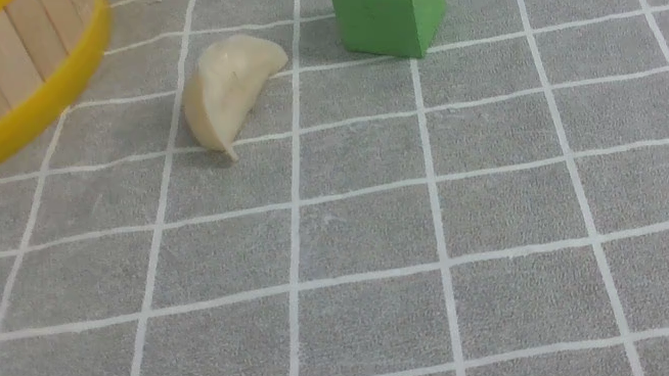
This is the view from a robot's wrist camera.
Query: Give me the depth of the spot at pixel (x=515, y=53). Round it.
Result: 14 in
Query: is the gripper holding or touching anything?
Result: nothing that can be seen
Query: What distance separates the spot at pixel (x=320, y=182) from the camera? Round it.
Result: 13 in
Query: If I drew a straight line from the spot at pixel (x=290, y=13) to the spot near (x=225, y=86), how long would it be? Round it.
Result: 3 in
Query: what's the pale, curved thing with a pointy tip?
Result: it looks like a garlic clove.
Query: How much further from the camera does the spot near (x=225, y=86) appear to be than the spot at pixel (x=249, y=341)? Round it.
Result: 3 in
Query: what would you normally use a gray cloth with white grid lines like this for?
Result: it's normally used to cover a table or another surface.
